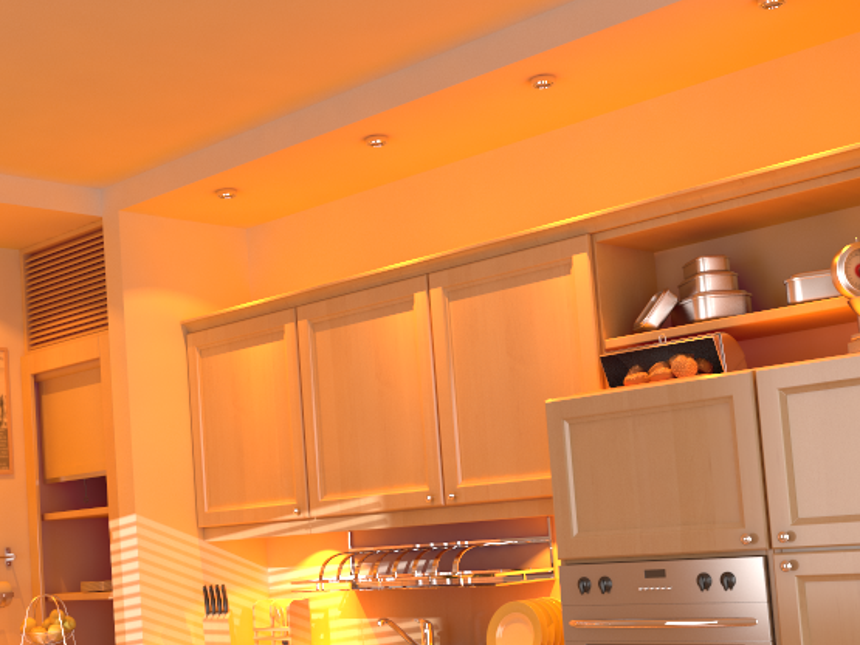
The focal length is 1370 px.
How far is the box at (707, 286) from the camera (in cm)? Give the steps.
Opposite edges: (678, 288), (737, 278)
Actual size ≈ 16.6 cm
Size in the image = √((737 − 678)² + (288 − 278)²) = 60 px
Distance from the camera = focal length × actual size / size in the image = 1370 × 16.6 / 60 = 379.0 cm
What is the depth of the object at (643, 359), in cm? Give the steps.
Opposite edges: (601, 370), (742, 350)
Actual size ≈ 36.8 cm
Size in the image = √((742 − 601)² + (370 − 350)²) = 142 px
Distance from the camera = focal length × actual size / size in the image = 1370 × 36.8 / 142 = 355.0 cm
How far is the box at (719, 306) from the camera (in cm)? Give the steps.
Opposite edges: (680, 310), (751, 299)
Actual size ≈ 19.6 cm
Size in the image = √((751 − 680)² + (310 − 299)²) = 72 px
Distance from the camera = focal length × actual size / size in the image = 1370 × 19.6 / 72 = 372.9 cm
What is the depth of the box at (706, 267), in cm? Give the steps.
Opposite edges: (682, 269), (728, 261)
Actual size ≈ 12.9 cm
Size in the image = √((728 − 682)² + (269 − 261)²) = 47 px
Distance from the camera = focal length × actual size / size in the image = 1370 × 12.9 / 47 = 376.0 cm
